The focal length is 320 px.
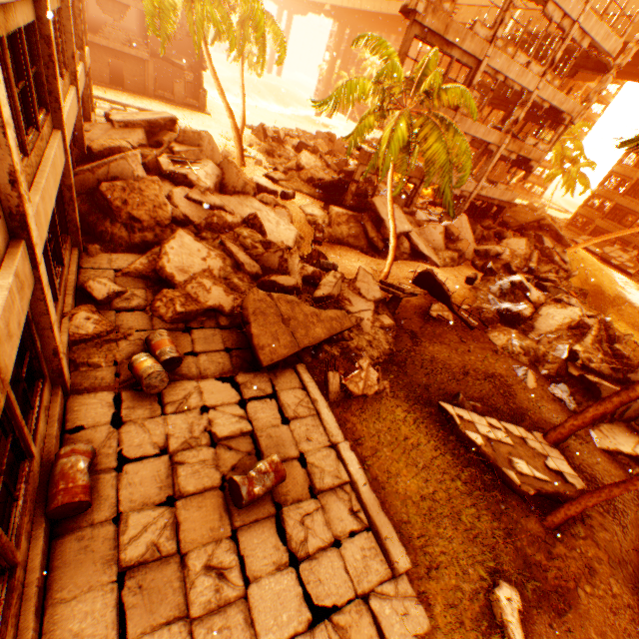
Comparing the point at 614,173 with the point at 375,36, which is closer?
the point at 375,36

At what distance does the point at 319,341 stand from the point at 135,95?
32.8m

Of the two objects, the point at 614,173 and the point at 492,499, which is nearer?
the point at 492,499

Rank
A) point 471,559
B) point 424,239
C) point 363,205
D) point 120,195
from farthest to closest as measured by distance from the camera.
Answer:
point 424,239, point 363,205, point 120,195, point 471,559

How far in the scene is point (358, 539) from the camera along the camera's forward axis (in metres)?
5.98

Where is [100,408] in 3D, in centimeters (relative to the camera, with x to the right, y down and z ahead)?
(-432, 176, 630)

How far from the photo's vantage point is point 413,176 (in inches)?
758

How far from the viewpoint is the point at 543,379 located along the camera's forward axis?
13.3 meters

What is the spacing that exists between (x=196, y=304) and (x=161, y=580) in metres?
6.27

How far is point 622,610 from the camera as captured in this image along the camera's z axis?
7.32 meters

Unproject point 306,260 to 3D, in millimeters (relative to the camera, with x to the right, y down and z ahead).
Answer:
(-633, -2789, 15000)

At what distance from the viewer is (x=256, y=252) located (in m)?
11.5

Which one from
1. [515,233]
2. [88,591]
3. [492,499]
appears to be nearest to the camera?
[88,591]

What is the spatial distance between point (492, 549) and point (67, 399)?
9563 millimetres

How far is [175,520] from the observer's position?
530 cm

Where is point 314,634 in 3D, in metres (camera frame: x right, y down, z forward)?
(-0.08, 4.73, 4.80)

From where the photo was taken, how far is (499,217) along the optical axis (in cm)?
2564

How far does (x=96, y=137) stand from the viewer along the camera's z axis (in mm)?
13703

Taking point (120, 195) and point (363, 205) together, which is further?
point (363, 205)

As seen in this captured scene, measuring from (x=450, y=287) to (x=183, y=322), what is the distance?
13656 millimetres

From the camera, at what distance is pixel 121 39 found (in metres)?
26.3

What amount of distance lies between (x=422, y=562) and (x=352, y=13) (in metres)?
80.0

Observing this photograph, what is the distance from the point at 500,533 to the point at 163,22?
24831 millimetres
